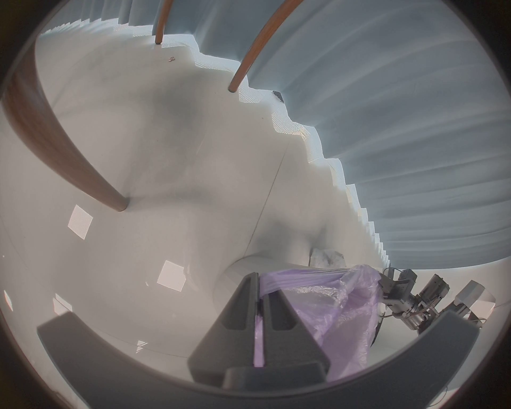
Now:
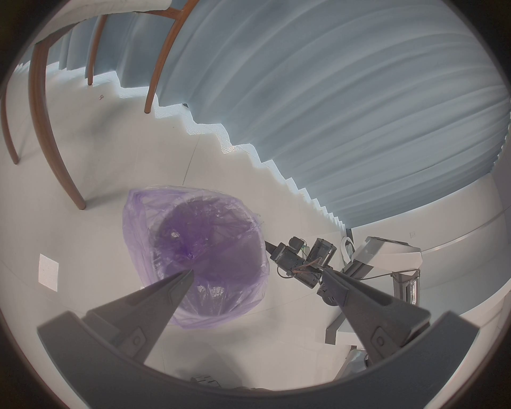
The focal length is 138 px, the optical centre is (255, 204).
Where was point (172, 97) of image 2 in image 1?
[268, 79]
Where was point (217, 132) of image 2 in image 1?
[307, 136]
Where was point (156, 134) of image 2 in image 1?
[241, 122]
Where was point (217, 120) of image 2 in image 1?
[313, 122]
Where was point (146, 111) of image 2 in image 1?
[231, 89]
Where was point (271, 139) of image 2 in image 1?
[365, 161]
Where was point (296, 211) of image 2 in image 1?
[360, 245]
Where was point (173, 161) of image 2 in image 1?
[259, 165]
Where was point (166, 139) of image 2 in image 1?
[253, 132]
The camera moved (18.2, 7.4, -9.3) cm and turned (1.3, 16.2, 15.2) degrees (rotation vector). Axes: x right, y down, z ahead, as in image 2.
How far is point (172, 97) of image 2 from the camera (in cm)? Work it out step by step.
Match in image 1: (268, 79)
Lens distortion: too large to triangulate
Depth ≈ 41.6 cm
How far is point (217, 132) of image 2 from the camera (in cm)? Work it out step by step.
Match in image 1: (307, 136)
Lens distortion: too large to triangulate
Depth ≈ 64.5 cm
